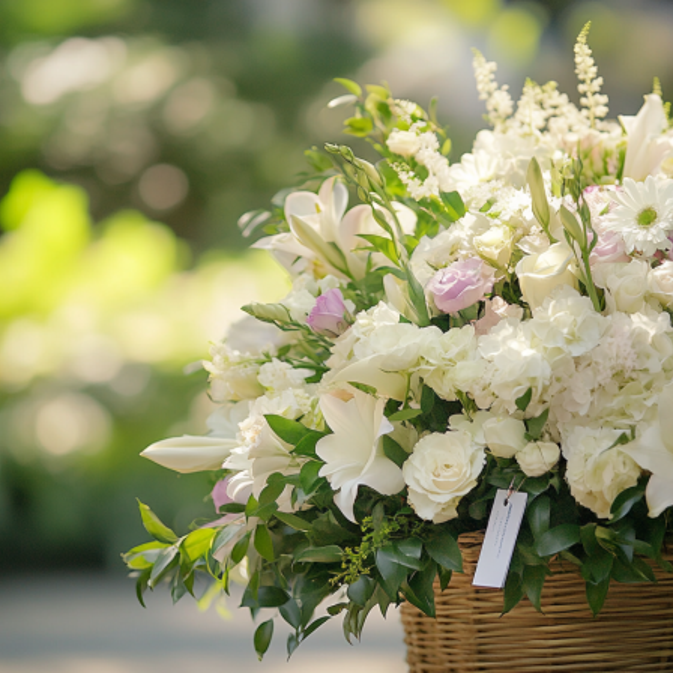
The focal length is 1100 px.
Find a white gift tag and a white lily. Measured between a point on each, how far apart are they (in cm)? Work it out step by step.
White gift tag: at (500, 538), depth ~ 74.6 cm
White lily: at (329, 230), depth ~ 94.0 cm
Difference in the image plane ~ 26.2 cm
Depth difference = 94.0 - 74.6 = 19.4 cm
Straight-line distance = sqrt(difference in the image plane**2 + depth difference**2) = sqrt(26.2**2 + 19.4**2) = 32.6 cm
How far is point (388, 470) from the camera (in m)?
0.777
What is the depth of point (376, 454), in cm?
77.9
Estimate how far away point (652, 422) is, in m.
0.755
